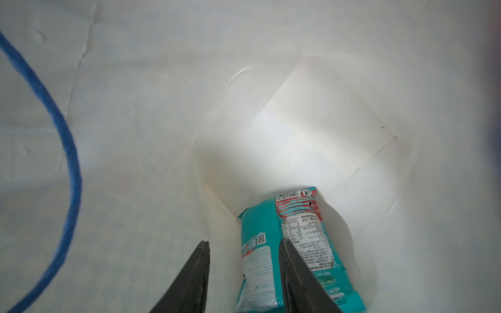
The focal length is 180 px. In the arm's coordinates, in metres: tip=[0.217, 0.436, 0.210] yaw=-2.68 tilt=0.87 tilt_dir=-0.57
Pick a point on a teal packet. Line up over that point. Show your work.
Teal packet: pixel (287, 216)
Where the gripper would land: (304, 217)
Error right in the image ≈ -0.023 m
Error up in the image ≈ -0.001 m
Image right, in the arm's axes = (cos(yaw), sin(yaw)) = (cos(-2.68), sin(-2.68)) = (-0.895, -0.445)
Image up, in the arm's axes = (-sin(yaw), cos(yaw)) = (0.445, -0.895)
Move = error right * image right + error up * image up = -0.023 * (-0.895, -0.445) + (-0.001) * (0.445, -0.895) = (0.020, 0.011) m
Target = tip + move = (0.217, 0.436) + (0.020, 0.011) = (0.237, 0.447) m
Distance to move = sqrt(0.020^2 + 0.011^2) = 0.023 m
Lined up to begin with (within 0.02 m)? 0.023 >= 0.02, so no
